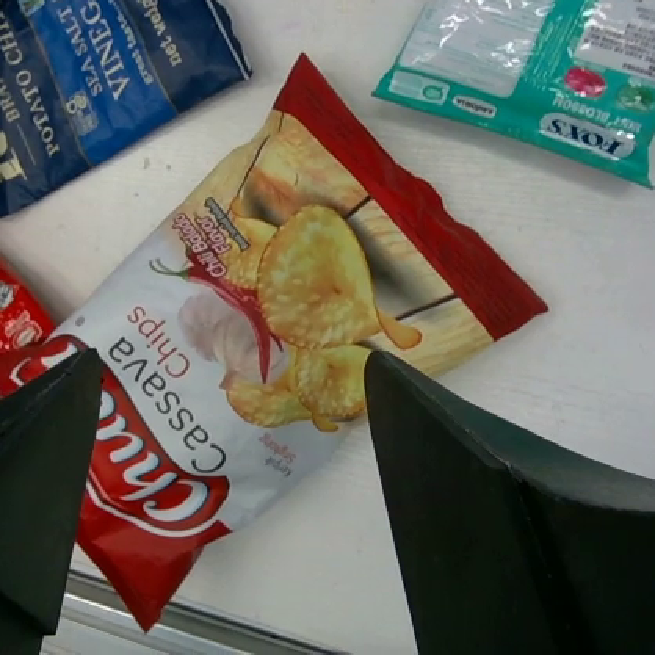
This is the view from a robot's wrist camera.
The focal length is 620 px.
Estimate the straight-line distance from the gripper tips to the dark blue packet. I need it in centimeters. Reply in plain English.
The straight-line distance between the gripper tips and the dark blue packet is 31.6 centimeters.
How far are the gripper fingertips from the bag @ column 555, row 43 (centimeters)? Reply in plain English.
The gap from the gripper tips to the bag @ column 555, row 43 is around 24.7 centimeters.
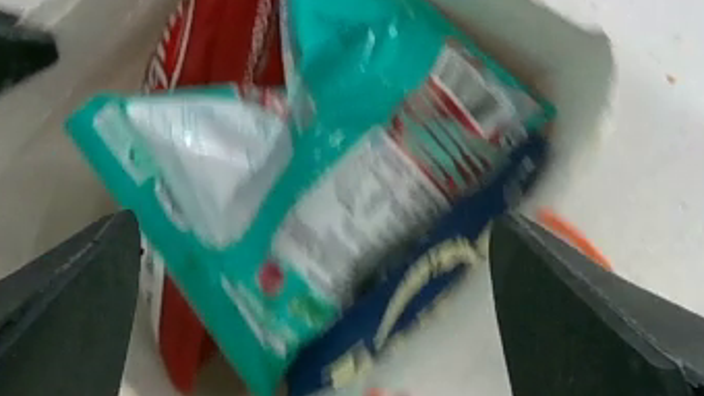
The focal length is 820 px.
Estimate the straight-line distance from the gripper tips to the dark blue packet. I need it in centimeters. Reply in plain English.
The straight-line distance between the gripper tips and the dark blue packet is 15.0 centimeters.
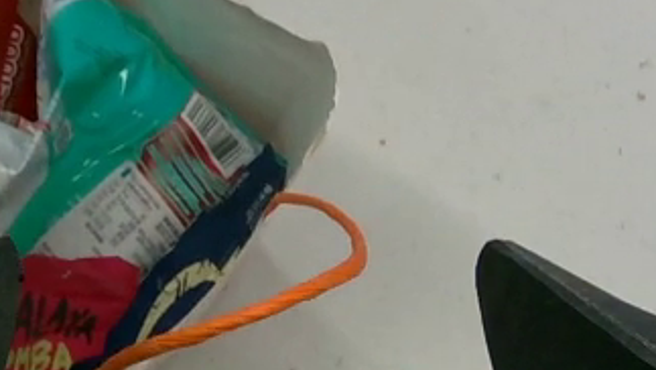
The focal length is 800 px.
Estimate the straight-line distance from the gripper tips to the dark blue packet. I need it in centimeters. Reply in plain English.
The straight-line distance between the gripper tips and the dark blue packet is 16.5 centimeters.
